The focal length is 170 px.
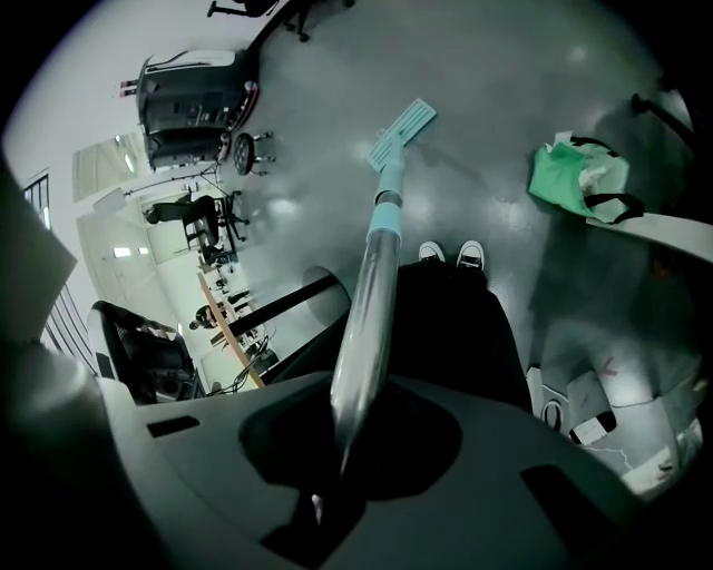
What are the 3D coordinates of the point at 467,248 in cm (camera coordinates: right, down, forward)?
(40.9, -13.9, 55.0)

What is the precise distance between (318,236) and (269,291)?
1.431 m

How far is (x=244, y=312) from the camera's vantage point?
12.412 feet

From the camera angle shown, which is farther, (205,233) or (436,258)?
(205,233)

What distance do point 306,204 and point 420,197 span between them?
741 millimetres

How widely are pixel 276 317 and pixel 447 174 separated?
2495 mm

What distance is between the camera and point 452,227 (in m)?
0.592

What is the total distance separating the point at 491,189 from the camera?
0.451 m

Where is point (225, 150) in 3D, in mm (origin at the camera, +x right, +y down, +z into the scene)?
(-1615, -1668, 1406)

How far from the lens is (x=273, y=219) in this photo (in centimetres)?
135.9

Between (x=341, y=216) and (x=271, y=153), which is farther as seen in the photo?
(x=271, y=153)

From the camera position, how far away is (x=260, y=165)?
46.48 inches

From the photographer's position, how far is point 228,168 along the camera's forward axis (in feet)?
5.309

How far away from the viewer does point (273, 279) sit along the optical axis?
1.853m

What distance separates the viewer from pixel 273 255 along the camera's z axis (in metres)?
1.610

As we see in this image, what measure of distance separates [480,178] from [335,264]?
34.87 inches

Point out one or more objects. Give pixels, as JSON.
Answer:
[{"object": "silvery handle", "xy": [373, 300]}]

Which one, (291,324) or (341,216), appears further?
(291,324)
